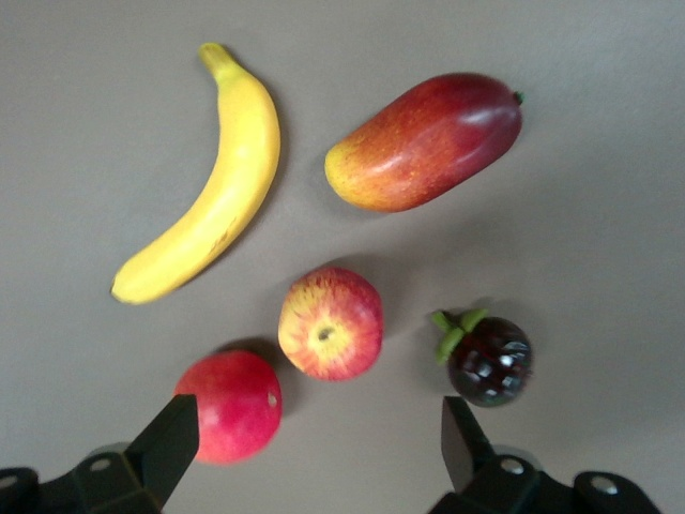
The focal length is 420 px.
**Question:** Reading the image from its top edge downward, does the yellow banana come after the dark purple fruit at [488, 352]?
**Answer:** No.

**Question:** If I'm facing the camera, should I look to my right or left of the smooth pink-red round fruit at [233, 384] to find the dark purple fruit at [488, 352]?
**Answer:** Left.

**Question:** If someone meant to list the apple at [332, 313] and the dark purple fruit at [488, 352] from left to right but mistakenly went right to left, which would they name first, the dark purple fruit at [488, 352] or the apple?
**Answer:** The dark purple fruit.

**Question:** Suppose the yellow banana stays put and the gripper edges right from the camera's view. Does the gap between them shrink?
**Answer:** No.

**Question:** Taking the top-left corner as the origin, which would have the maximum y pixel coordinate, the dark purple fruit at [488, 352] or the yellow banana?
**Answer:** The dark purple fruit.

